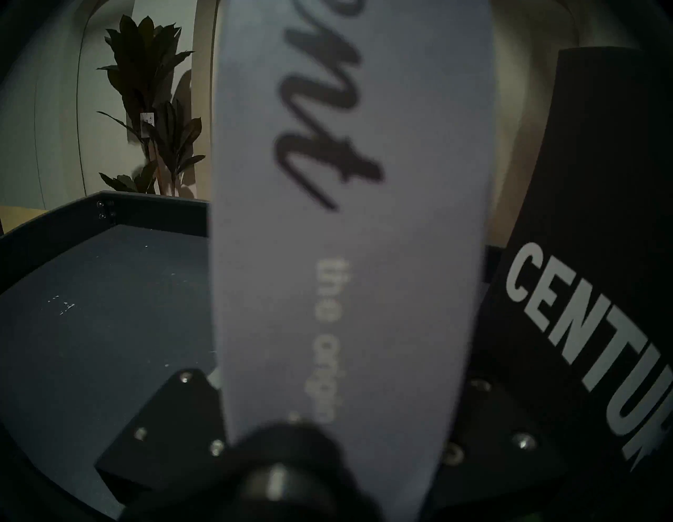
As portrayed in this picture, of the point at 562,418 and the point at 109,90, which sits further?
the point at 109,90

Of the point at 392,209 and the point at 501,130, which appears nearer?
the point at 392,209

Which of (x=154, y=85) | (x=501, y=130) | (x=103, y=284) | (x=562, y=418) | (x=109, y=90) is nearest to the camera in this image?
(x=562, y=418)

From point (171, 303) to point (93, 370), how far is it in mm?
94

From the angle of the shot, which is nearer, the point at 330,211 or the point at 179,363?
the point at 330,211

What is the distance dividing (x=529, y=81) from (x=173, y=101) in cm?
192.1

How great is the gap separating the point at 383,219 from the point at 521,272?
0.108m

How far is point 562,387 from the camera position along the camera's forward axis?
0.288ft

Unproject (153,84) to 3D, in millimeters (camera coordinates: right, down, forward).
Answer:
(-894, -888, 1067)

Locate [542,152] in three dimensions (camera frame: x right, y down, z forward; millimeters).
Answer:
(100, -53, 106)

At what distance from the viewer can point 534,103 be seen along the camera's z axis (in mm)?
1148

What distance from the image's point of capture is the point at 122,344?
18.8 centimetres

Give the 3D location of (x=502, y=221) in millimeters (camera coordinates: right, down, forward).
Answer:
(1022, -248, 1458)

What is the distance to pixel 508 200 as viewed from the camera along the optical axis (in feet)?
4.600

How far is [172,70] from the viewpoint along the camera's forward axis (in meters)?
1.138

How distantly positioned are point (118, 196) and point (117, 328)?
27.1cm

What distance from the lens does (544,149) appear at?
10.4cm

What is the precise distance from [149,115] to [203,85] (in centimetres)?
35.2

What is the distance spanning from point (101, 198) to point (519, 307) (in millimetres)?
538

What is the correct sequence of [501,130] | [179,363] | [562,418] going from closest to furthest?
[562,418] → [179,363] → [501,130]

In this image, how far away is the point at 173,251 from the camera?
12.85 inches

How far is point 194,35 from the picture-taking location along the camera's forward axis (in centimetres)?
106.8

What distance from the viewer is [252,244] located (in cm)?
5.4
